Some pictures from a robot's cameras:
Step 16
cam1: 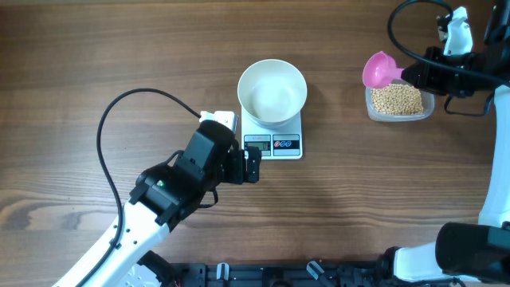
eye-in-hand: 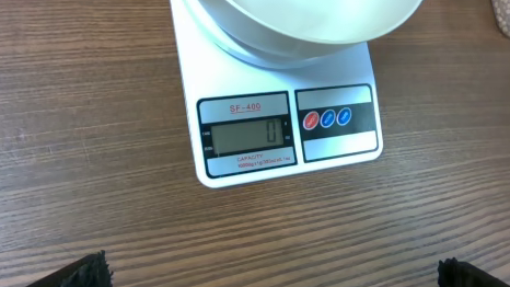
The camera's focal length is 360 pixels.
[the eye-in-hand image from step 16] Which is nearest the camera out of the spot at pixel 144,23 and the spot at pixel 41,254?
The spot at pixel 41,254.
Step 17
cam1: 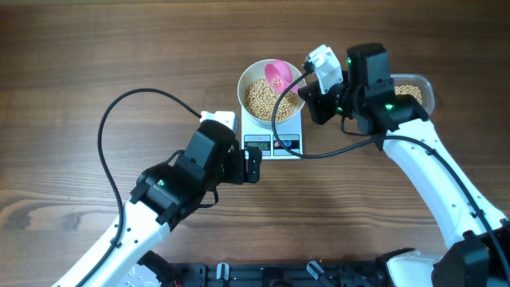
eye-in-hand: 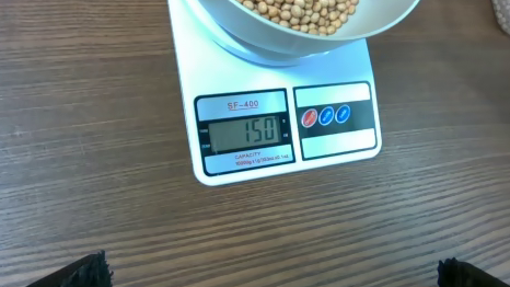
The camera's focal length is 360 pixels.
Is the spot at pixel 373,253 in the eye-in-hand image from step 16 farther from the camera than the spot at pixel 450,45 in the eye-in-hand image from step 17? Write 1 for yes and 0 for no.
0
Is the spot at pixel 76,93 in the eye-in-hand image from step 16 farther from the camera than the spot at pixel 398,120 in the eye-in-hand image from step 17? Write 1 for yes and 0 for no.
0
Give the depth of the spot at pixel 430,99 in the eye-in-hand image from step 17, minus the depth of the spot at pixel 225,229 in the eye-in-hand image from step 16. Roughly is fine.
6 centimetres.
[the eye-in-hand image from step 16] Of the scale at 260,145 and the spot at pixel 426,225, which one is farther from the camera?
The spot at pixel 426,225.
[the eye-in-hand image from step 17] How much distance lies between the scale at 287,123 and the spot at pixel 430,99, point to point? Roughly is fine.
15 centimetres.
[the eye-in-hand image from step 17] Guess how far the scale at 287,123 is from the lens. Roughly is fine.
26 centimetres.
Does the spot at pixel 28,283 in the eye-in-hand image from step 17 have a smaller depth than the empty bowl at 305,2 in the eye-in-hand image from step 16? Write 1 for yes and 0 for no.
1
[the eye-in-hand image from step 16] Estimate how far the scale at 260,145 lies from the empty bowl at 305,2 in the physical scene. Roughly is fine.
11 centimetres.
